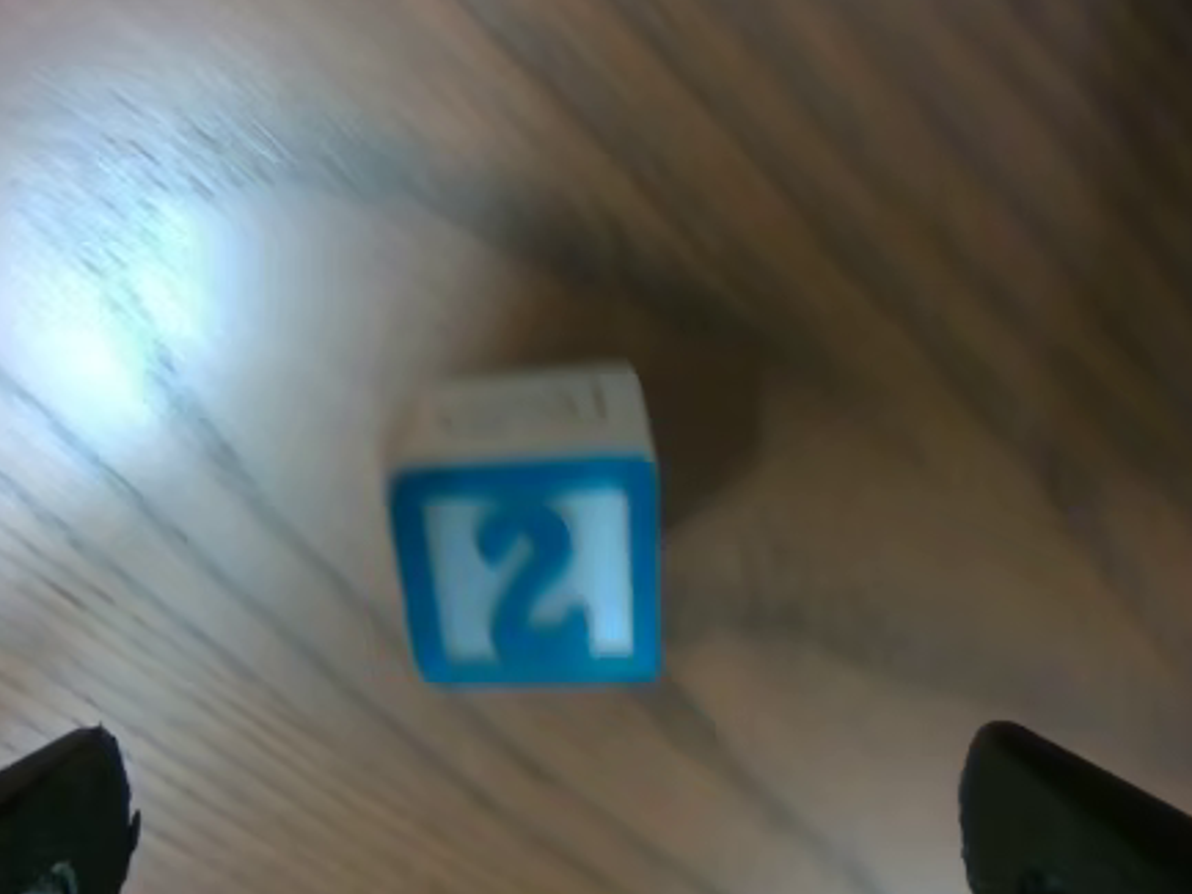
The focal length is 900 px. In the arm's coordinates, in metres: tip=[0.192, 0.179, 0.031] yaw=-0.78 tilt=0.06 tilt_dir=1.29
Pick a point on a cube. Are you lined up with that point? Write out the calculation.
Cube: pixel (524, 455)
Going straight down, the gripper lands at: (534, 701)
Offset right in the picture ≈ -0.001 m
Offset up in the picture ≈ 0.032 m
Picture right, in the arm's axes = (cos(yaw), sin(yaw)) = (cos(-0.78), sin(-0.78)) = (0.711, -0.703)
Picture up, in the arm's axes = (-sin(yaw), cos(yaw)) = (0.703, 0.711)
Move = offset right · picture right + offset up · picture up = -0.001 · (0.711, -0.703) + 0.032 · (0.703, 0.711) = (0.022, 0.023) m
New position = tip + move = (0.192, 0.179) + (0.022, 0.023) = (0.214, 0.202) m
Distance to move = √(0.022² + 0.023²) = 0.032 m
Lined up (within 0.02 m)? 0.032 ≥ 0.02, so no
